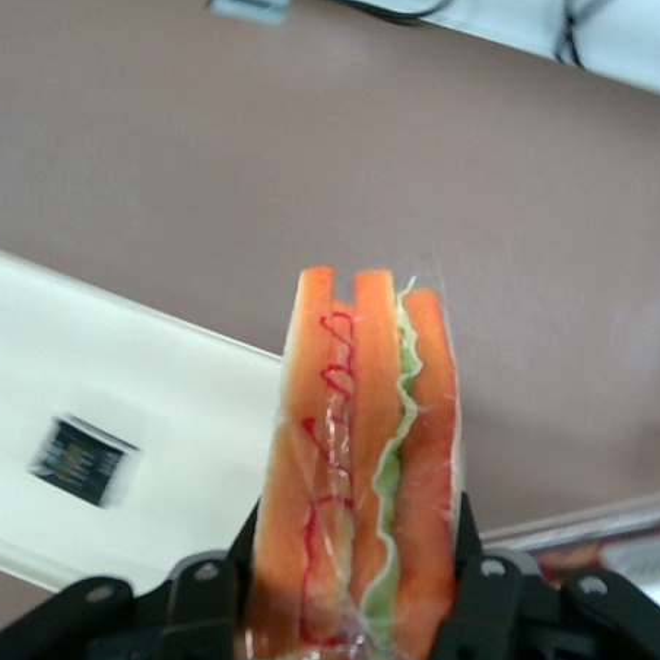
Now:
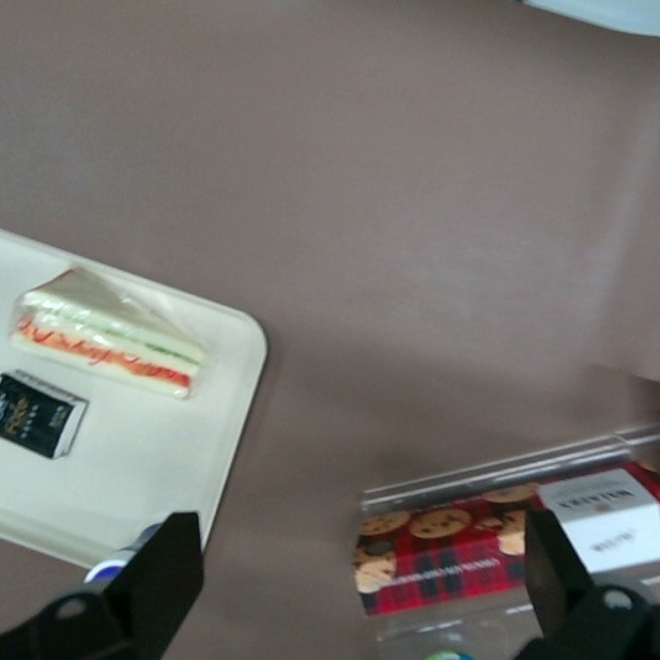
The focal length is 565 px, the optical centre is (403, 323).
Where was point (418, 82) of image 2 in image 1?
[479, 142]
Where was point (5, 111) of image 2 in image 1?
[78, 161]
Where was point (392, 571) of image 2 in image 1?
hidden
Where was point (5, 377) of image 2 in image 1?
[61, 420]
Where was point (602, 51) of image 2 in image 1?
[658, 116]
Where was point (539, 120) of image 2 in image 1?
[597, 180]
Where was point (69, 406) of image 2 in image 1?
[120, 452]
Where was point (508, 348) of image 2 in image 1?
[566, 404]
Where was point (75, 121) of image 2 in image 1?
[144, 172]
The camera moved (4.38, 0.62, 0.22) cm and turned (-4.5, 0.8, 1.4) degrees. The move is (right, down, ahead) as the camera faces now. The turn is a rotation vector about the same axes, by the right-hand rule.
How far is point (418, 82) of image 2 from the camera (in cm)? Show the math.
In image 1: (479, 142)
Lens distortion: small
Without the rotation = (479, 142) rotated by (4.5, -0.8, -1.4) degrees = (468, 90)
Parallax in x = 468 - 418 = 50 px
Pixels from centre = 468 - 403 = 65 px
Depth = (focal length × move right - pixels from centre × move ahead) / parallax = (565 × 4.38 - 65 × 0.22) / 50 = (2474.7 - 14.3) / 50 = 2460.4 / 50 = 49.2 cm
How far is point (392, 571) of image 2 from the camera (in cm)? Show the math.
In image 1: hidden, so can't triangulate
Depth ≈ 39.4 cm
